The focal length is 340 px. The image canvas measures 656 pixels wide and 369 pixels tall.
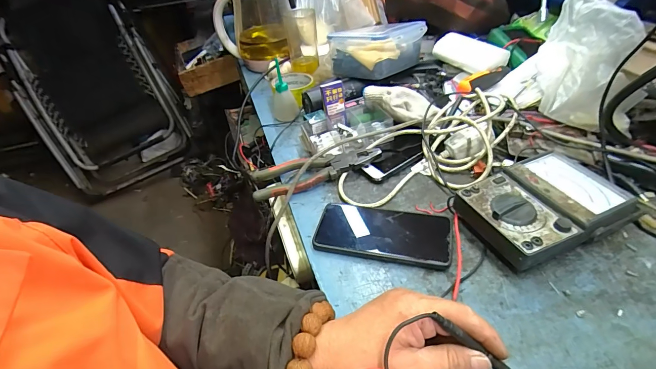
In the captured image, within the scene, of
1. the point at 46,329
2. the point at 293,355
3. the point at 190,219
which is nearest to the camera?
the point at 46,329

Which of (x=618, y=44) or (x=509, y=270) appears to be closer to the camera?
(x=509, y=270)

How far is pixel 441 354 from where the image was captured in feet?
0.854

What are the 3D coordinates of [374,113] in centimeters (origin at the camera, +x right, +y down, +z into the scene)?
(8.5, -12.8, 62.6)

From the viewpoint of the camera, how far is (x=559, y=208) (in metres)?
0.380

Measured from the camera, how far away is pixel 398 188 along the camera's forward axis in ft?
1.624

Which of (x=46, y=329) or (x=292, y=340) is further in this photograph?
(x=292, y=340)

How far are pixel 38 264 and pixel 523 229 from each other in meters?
0.406

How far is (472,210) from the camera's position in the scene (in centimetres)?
40.1

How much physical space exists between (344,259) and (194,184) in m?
1.570

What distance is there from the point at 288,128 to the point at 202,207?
1.204 metres

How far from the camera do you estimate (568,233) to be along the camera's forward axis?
35.9cm

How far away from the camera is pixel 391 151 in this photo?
580mm

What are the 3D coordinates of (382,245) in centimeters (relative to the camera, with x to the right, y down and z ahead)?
(6.5, 7.2, 40.8)

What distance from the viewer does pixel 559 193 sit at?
393mm

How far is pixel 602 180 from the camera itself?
1.356 ft

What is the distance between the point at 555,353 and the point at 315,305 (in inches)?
8.77

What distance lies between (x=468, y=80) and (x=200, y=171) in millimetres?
1493

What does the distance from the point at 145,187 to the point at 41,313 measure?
1.889m

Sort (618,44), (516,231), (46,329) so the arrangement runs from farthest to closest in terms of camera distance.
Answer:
(618,44) > (516,231) > (46,329)

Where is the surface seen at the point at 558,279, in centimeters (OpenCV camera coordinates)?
(24.7, 10.1, 36.8)

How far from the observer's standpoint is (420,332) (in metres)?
0.260
